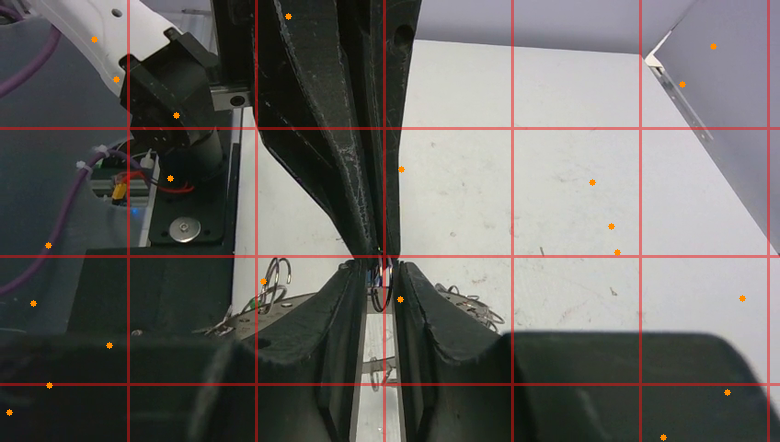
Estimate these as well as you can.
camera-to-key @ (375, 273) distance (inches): 5.8
